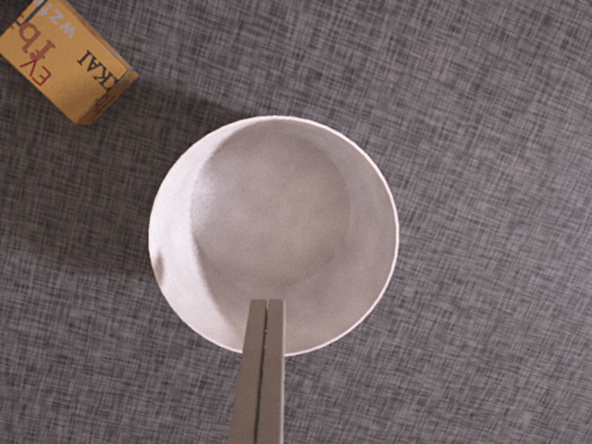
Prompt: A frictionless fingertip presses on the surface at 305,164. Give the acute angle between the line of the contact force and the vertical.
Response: 0°.

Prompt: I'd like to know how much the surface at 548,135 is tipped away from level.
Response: 0°.

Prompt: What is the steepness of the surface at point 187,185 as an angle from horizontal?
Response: 79°.

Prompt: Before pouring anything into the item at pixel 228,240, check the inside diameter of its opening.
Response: 109 millimeters.

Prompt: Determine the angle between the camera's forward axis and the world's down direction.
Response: 14°.

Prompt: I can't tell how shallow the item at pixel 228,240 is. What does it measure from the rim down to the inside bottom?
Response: 66 millimeters.

